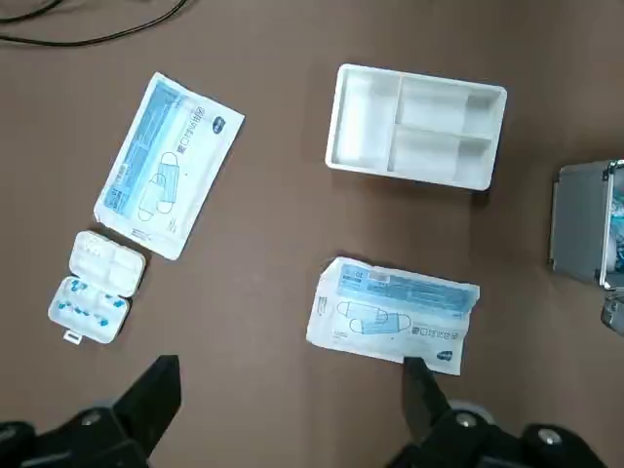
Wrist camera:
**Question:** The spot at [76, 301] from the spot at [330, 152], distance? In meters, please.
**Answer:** around 0.457 meters

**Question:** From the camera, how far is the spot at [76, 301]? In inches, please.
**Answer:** around 23.2 inches

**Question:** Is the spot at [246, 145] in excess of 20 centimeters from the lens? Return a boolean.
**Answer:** true

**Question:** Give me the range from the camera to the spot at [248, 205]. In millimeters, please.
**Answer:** around 577 millimeters

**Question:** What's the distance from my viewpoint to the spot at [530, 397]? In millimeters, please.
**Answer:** around 593 millimeters

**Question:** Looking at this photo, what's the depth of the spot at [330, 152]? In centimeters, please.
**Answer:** around 53.8 centimeters

